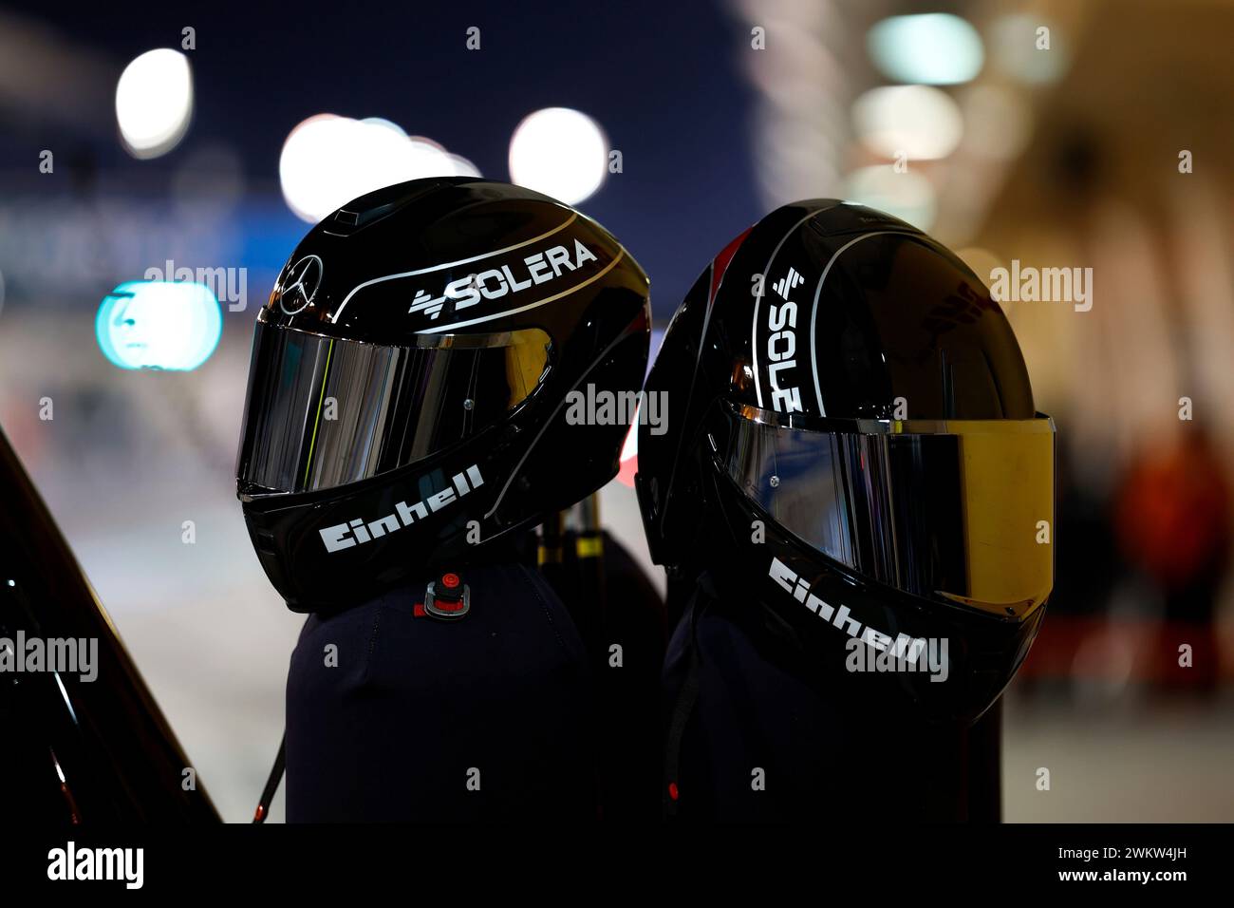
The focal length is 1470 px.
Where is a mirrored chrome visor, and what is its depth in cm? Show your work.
Position in the image: (912, 501)
Edge pixels: (717, 451), (1050, 535)
Size in the image = sqrt((1050 - 717)^2 + (535 - 451)^2) = 343 px
Real size ≈ 19.3 cm
Distance from the camera = focal length * real size / size in the image = 1470 * 19.3 / 343 = 82.7 cm
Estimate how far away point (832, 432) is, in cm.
82.1
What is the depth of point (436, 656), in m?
0.873
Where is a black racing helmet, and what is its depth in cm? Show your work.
Position in the image: (858, 451)
Edge pixels: (747, 233), (987, 707)
Size in the image = sqrt((987 - 747)^2 + (707 - 233)^2) = 531 px
Real size ≈ 30.3 cm
Distance from the camera = focal length * real size / size in the image = 1470 * 30.3 / 531 = 83.9 cm
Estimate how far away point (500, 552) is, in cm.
92.4
